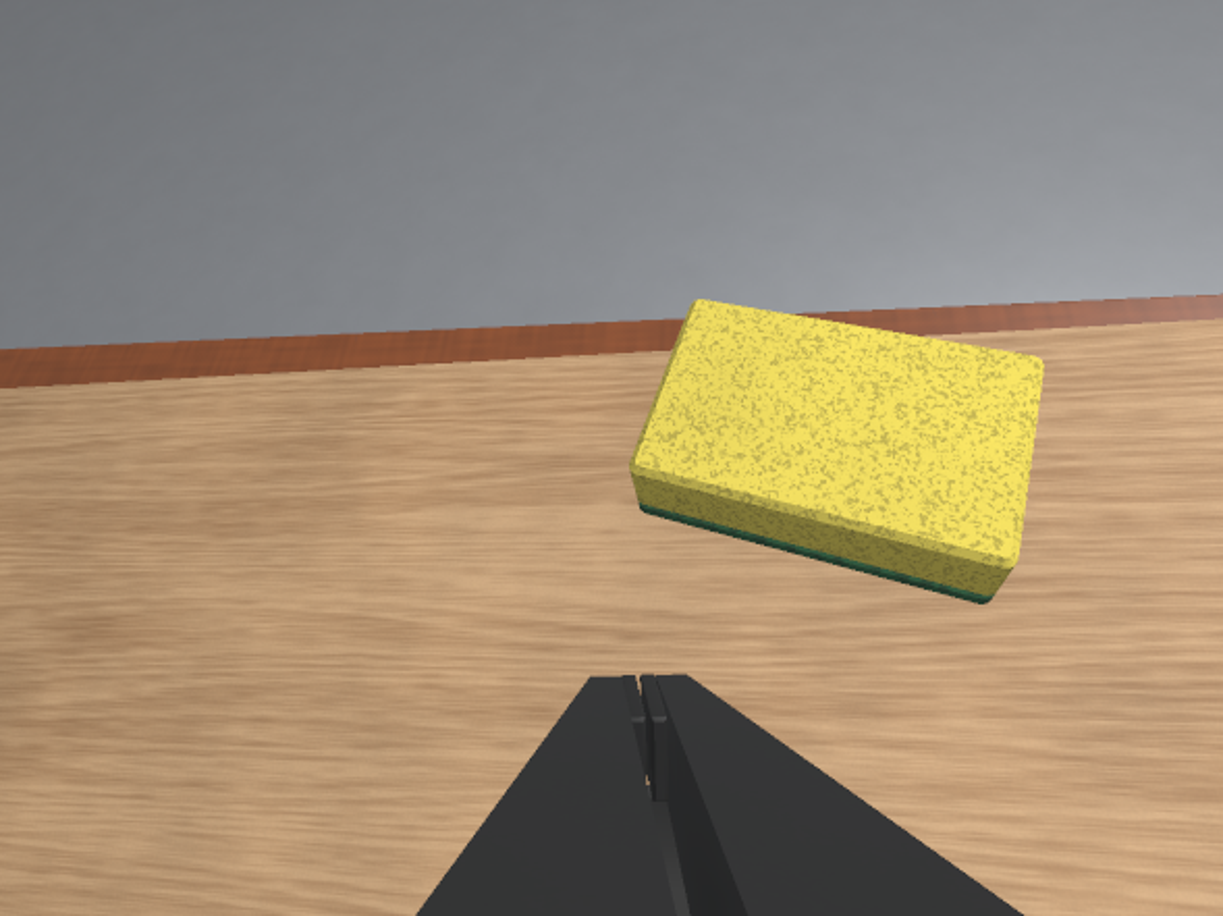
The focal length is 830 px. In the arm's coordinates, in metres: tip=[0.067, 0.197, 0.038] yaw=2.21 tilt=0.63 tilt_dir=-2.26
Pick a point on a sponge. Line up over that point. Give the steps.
Sponge: pixel (846, 445)
Going straight down, the gripper lands at: (676, 788)
Error right in the picture: about 0.056 m
Error up in the picture: about 0.085 m
Picture right, in the arm's axes = (cos(yaw), sin(yaw)) = (cos(2.21), sin(2.21)) = (-0.597, 0.803)
Picture up, in the arm's axes = (-sin(yaw), cos(yaw)) = (-0.803, -0.597)
Move = error right * picture right + error up * picture up = 0.056 * (-0.597, 0.803) + 0.085 * (-0.803, -0.597) = (-0.102, -0.006) m
Target = tip + move = (0.067, 0.197) + (-0.102, -0.006) = (-0.035, 0.191) m
Length of the move = sqrt((-0.102)^2 + (-0.006)^2) = 0.102 m
Lined up before moving (within 0.02 m)? 0.102 >= 0.02, so no
